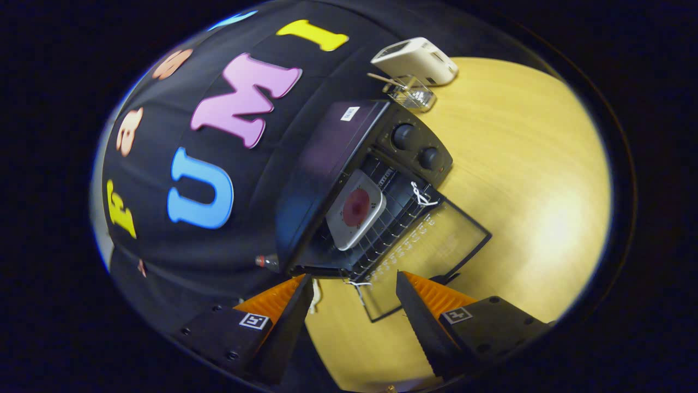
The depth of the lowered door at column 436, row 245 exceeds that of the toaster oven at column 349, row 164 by 8.3 cm.
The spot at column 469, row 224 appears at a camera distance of 23.4 cm.
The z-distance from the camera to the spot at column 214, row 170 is 46.5 cm.
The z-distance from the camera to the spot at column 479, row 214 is 22.6 cm.
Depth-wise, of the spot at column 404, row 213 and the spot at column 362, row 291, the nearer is the spot at column 404, row 213.
